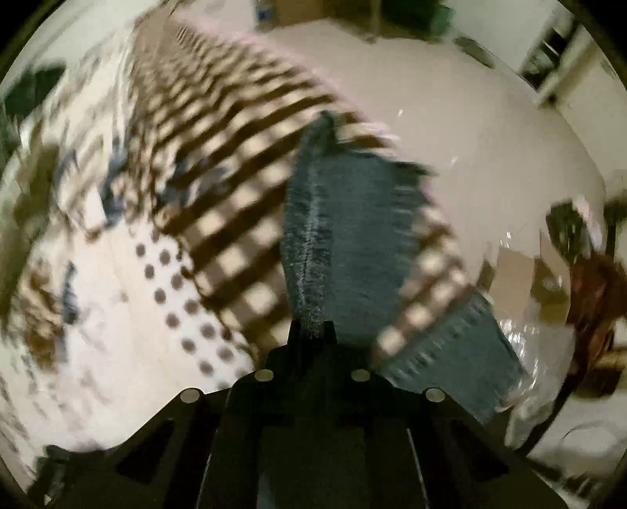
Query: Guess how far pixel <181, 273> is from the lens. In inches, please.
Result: I'd say 6.6 inches.
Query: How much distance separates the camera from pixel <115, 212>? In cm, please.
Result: Depth: 17.5 centimeters.
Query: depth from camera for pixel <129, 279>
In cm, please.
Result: That's 16.6 centimeters.
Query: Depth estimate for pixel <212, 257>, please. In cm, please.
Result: That's 17.0 centimeters.
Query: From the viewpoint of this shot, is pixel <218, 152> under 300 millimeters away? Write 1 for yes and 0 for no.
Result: 1
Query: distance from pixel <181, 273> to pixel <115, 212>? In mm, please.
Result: Around 109 millimeters.
